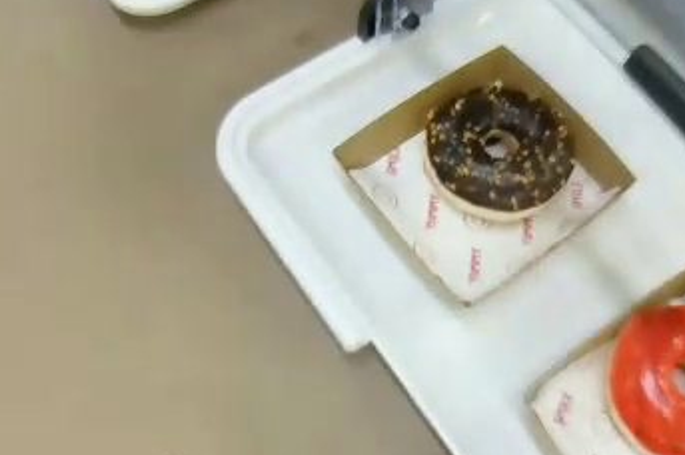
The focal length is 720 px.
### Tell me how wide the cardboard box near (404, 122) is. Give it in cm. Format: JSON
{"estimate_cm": 14.1}

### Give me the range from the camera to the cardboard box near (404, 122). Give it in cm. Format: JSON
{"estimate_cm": 45.4}

